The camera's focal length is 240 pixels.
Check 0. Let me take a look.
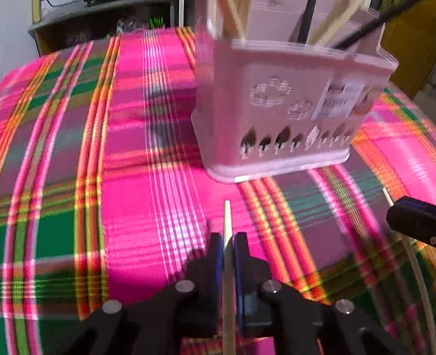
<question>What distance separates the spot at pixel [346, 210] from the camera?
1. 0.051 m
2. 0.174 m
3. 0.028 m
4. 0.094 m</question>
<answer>2</answer>
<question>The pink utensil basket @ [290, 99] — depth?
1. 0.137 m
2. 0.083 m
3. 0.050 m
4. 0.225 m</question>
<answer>1</answer>
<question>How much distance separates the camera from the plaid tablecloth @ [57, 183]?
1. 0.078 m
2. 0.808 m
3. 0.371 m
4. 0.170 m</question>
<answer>4</answer>
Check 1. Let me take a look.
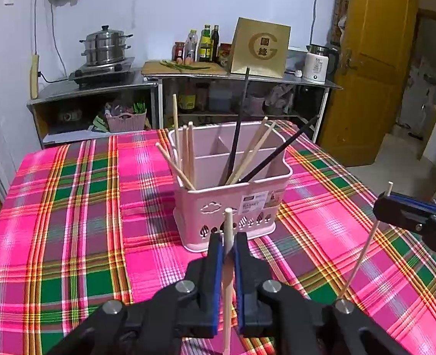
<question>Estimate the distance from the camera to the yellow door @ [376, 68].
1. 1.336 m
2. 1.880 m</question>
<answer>1</answer>
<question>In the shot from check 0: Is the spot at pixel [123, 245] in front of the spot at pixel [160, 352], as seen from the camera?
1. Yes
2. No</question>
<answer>2</answer>
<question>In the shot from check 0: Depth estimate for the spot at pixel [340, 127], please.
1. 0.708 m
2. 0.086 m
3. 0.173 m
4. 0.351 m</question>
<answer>3</answer>
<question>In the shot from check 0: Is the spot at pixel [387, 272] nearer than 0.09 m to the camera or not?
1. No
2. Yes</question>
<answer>1</answer>
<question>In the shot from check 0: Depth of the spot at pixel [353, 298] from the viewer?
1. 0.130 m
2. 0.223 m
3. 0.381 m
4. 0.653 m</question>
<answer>1</answer>
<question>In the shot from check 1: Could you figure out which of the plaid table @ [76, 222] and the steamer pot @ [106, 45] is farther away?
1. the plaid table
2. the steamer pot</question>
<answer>2</answer>
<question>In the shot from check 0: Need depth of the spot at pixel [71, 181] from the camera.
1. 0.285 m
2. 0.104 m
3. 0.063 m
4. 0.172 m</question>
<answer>4</answer>
